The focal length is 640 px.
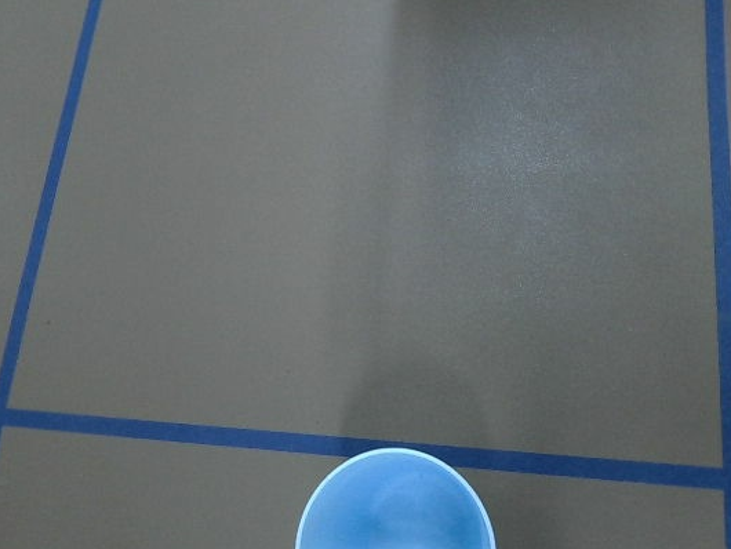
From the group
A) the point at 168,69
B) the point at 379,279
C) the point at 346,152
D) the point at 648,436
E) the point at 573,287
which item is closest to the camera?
the point at 648,436

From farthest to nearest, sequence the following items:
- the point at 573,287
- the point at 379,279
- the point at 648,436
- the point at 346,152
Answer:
the point at 346,152 > the point at 379,279 > the point at 573,287 > the point at 648,436

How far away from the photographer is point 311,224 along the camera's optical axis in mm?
372

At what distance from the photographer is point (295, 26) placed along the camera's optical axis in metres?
0.41

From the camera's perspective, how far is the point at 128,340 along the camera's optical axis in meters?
0.38

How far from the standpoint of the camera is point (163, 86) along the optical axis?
0.42m

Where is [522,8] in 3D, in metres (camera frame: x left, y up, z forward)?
(-0.094, 0.160, 0.379)

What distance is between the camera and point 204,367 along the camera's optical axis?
363 millimetres

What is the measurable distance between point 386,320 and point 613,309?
119 millimetres

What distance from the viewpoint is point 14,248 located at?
0.41 m

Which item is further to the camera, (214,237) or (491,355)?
(214,237)

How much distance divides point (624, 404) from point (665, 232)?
93 millimetres

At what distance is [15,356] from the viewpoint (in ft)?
1.28

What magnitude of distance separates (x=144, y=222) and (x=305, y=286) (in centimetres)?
11.3

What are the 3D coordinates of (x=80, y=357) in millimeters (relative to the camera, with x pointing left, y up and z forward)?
(167, -49, 380)

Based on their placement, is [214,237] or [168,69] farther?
[168,69]

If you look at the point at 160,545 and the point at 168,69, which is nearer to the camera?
the point at 160,545

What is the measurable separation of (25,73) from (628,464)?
0.45m

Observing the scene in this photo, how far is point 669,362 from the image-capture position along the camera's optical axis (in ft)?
1.02

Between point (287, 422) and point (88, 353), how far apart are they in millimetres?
129

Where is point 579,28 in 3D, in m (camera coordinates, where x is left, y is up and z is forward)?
(-0.126, 0.144, 0.368)

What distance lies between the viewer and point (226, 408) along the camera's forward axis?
35.4 centimetres

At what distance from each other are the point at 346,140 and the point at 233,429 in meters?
0.18
